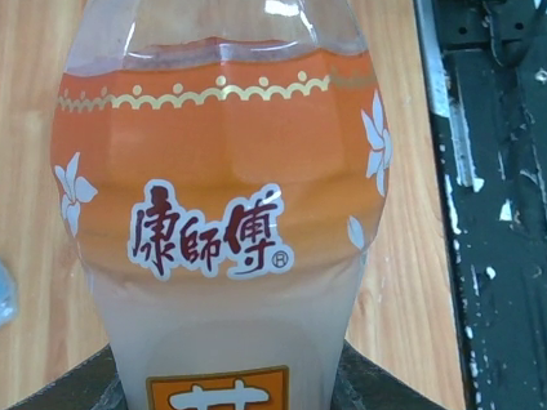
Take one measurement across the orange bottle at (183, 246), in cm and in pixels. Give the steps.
True size ≈ 4.1 cm
Edge pixels: (79, 246), (369, 246)
Apparent size = 369 − 79 = 290 px
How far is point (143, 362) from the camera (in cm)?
7.9
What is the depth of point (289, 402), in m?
0.08
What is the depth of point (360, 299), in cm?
36.9
